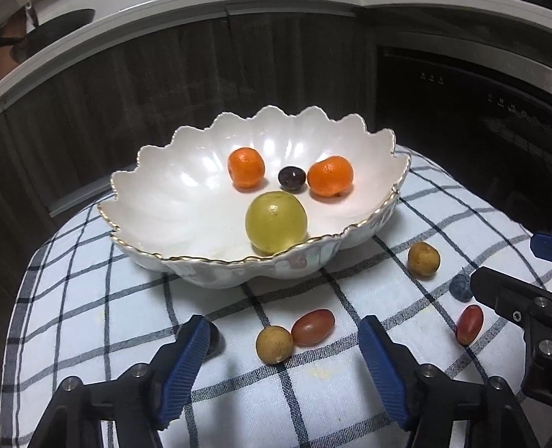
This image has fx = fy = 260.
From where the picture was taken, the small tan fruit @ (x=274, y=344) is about 13.4 centimetres away.
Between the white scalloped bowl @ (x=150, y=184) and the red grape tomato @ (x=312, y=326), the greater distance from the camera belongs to the white scalloped bowl.
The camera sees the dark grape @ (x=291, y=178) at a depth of 26.3 centimetres.
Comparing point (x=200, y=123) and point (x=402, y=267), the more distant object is point (x=200, y=123).
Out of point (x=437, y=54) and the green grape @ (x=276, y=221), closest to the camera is the green grape @ (x=276, y=221).
